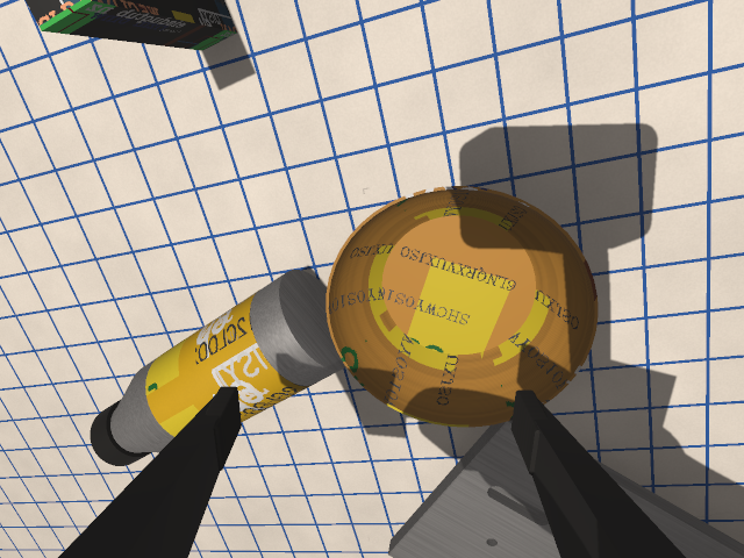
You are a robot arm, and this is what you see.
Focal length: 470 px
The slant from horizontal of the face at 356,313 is 58°.
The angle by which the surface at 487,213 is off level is 53°.
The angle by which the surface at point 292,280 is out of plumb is 0°.
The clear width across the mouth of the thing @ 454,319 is 9.0 cm.
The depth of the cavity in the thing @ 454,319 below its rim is 2.6 cm.
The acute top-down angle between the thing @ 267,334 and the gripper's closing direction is 36°.
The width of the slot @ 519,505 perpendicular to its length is 0.8 cm.
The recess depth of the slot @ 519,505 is 0.6 cm.
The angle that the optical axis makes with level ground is 65°.
